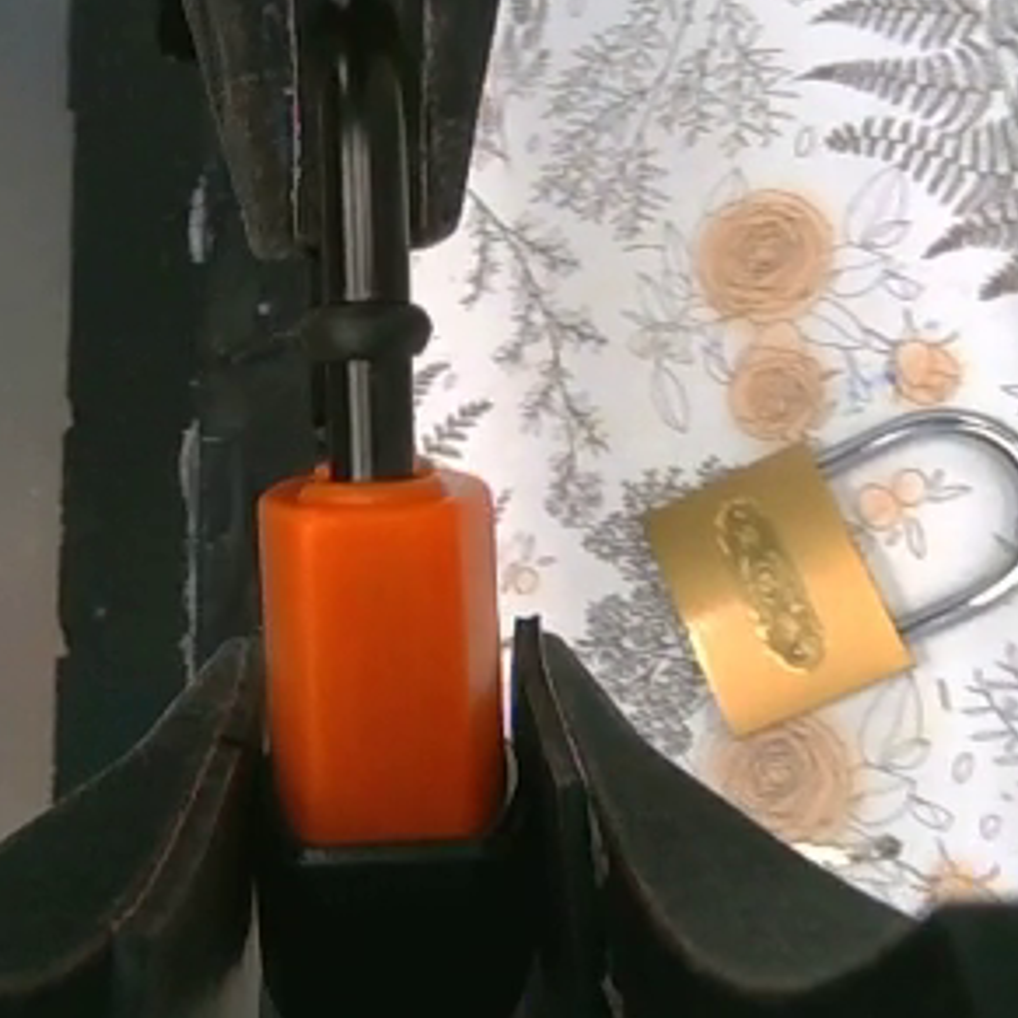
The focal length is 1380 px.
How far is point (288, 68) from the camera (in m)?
0.112
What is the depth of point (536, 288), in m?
0.423
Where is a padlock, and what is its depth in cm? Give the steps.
Pixel: (788, 624)
Endpoints: (825, 453), (912, 663)
Size in the image = √((912 − 825)² + (663 − 453)²) = 227 px
True size ≈ 6.3 cm
Depth = focal length × true size / size in the image = 1380 × 6.3 / 227 = 38.3 cm
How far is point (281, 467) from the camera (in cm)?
45.0
